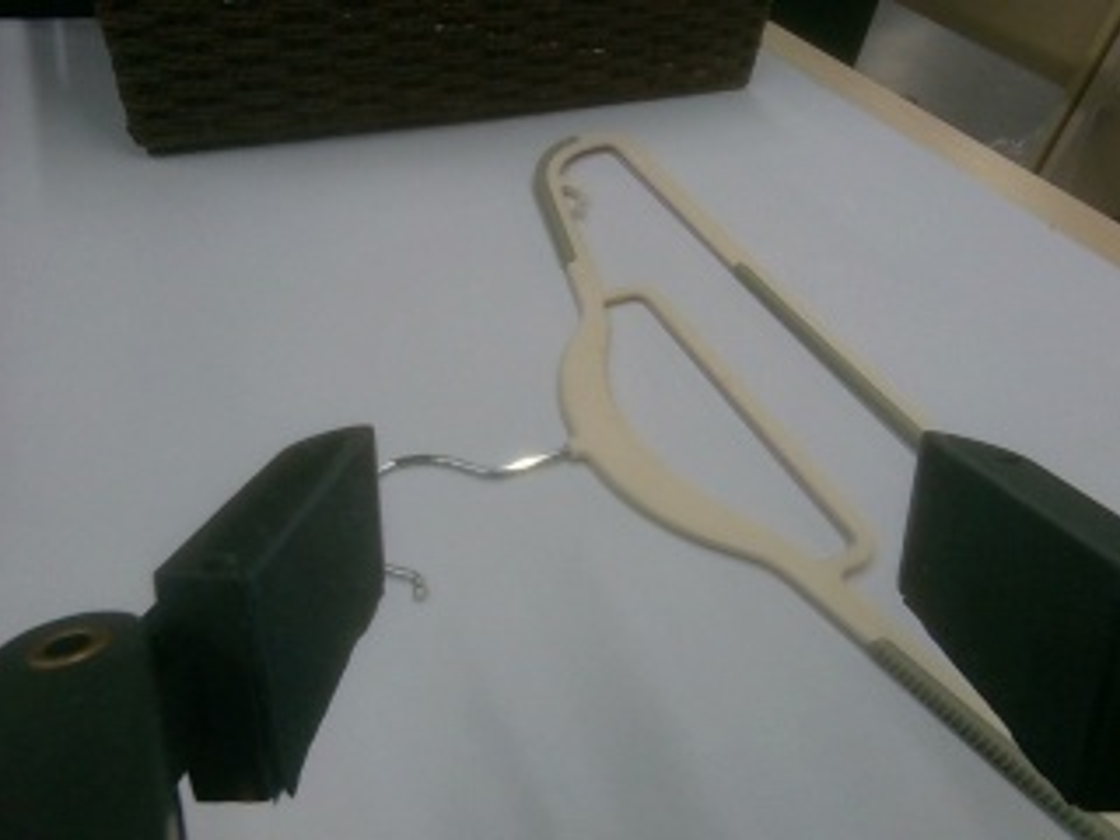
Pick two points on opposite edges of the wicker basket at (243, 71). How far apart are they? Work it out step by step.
Physical size ≈ 36.5 cm
Edges: (120, 77), (747, 77)
Apparent size = 747 - 120 = 627 px
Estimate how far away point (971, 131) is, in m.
2.023
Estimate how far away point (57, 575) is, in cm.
21.3
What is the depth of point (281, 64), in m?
0.374
